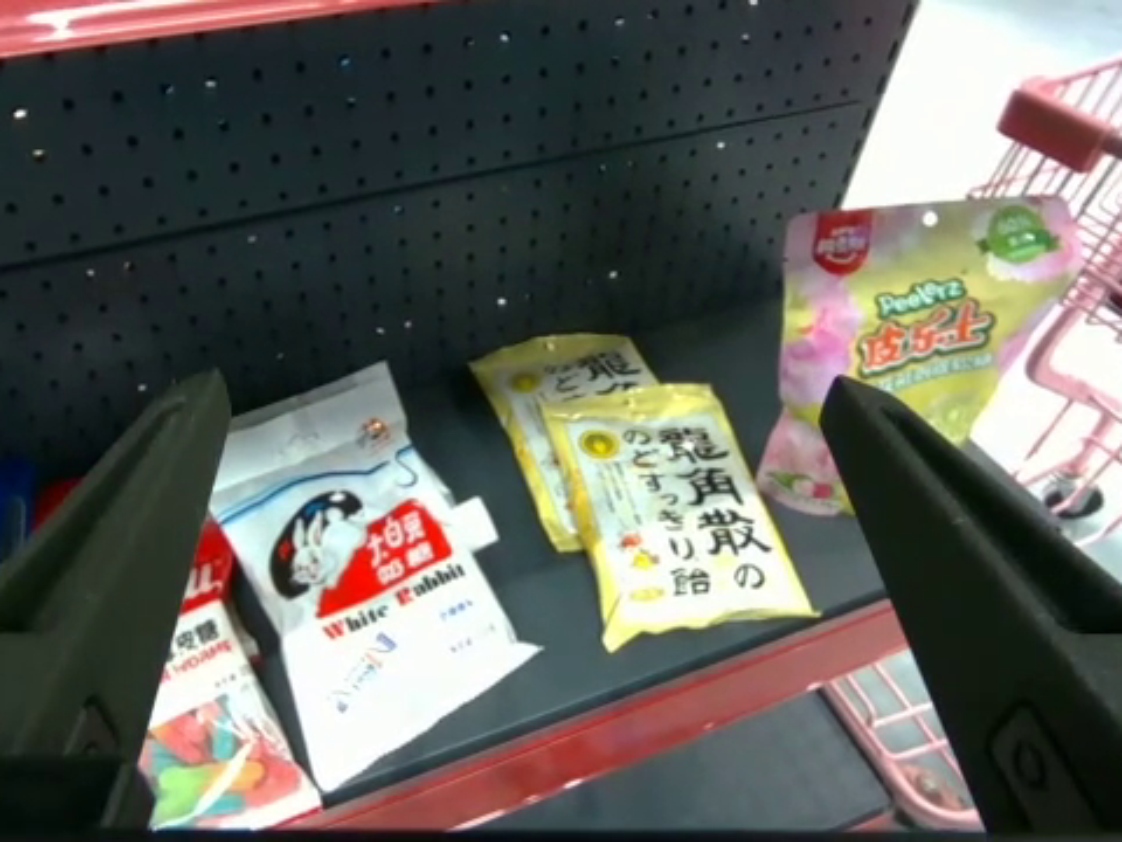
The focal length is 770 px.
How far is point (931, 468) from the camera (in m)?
0.107
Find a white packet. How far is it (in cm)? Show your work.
Position in the image: (330, 511)
Endpoints: (268, 419), (431, 724)
Apparent size = √((431 - 268)² + (724 - 419)²) = 346 px
Real size ≈ 21.5 cm
Distance from the camera = focal length · real size / apparent size = 770 · 21.5 / 346 = 47.8 cm
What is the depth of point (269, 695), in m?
0.431
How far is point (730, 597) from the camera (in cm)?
46.1
